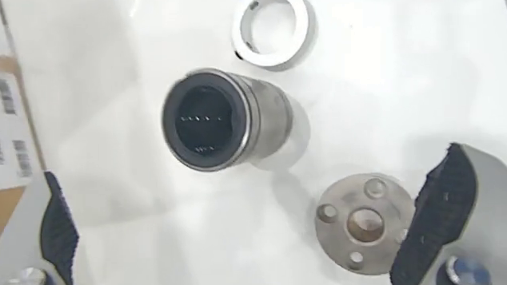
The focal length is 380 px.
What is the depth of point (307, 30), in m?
0.220
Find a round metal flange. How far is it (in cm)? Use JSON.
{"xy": [362, 216], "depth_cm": 21.3}
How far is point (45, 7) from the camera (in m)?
0.323
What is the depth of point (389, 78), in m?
0.216
